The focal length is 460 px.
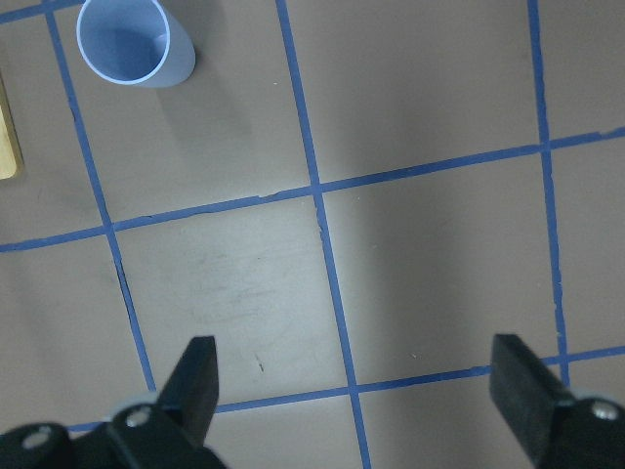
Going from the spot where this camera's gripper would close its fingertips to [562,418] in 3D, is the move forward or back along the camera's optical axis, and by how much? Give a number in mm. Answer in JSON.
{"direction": "back", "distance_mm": 55}

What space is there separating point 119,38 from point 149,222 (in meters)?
0.191

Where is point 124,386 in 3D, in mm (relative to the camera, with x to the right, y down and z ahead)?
(-240, 188, 558)

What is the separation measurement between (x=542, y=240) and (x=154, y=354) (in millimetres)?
462

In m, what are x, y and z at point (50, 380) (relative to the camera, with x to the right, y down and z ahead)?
(-0.334, 0.183, 0.562)

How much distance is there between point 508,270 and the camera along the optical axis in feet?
1.641

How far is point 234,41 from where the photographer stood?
1.548ft

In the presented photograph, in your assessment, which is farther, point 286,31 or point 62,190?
point 62,190

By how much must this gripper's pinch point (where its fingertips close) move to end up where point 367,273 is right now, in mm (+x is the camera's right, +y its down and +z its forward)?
(41, 6, 352)

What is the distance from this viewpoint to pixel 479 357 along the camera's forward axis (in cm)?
52.2

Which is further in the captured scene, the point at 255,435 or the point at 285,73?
the point at 255,435

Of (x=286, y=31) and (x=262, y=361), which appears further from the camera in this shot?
(x=262, y=361)

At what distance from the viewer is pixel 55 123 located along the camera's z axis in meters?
0.500

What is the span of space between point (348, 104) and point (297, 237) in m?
0.154

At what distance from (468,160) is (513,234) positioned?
95mm

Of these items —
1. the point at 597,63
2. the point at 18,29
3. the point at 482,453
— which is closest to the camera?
the point at 597,63

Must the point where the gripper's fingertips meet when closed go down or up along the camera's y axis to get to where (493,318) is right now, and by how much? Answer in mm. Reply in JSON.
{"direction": "down", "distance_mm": 57}

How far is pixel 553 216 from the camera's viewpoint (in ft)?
1.594

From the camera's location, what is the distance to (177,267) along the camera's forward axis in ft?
1.716

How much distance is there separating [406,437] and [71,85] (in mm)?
553

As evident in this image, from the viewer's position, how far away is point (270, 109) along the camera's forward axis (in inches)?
19.00

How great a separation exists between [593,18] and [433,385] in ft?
1.382

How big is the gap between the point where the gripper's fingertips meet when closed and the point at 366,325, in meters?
0.372

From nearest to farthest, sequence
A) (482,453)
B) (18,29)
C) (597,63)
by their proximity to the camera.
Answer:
(597,63), (18,29), (482,453)

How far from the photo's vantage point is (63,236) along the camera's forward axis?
0.524 metres

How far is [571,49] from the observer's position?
17.82 inches

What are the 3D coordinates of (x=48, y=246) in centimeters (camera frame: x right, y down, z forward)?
(-31.6, 1.6, 52.8)
